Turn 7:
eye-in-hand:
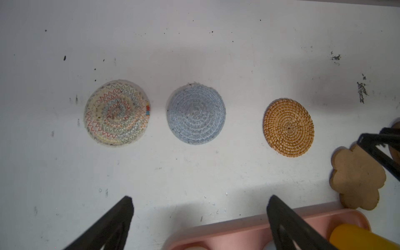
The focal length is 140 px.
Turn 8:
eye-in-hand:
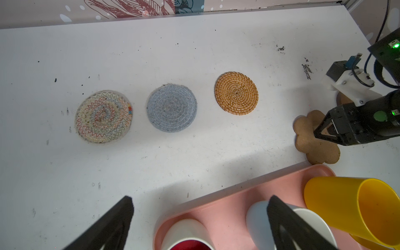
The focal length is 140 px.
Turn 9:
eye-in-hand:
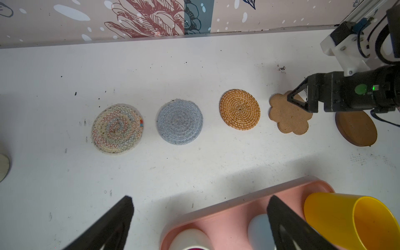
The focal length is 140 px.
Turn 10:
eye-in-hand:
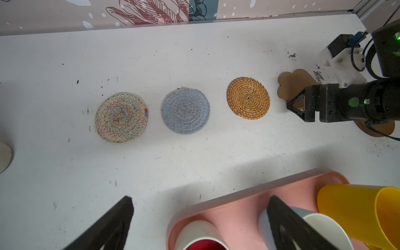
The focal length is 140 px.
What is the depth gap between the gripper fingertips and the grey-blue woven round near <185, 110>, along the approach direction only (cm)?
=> 22.7 cm ahead.
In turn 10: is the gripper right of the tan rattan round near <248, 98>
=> no
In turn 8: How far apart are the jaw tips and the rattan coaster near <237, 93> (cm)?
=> 28.2 cm from the fingertips.
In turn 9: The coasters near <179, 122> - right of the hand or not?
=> no
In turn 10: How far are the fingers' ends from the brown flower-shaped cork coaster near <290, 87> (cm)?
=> It measures 38.3 cm.
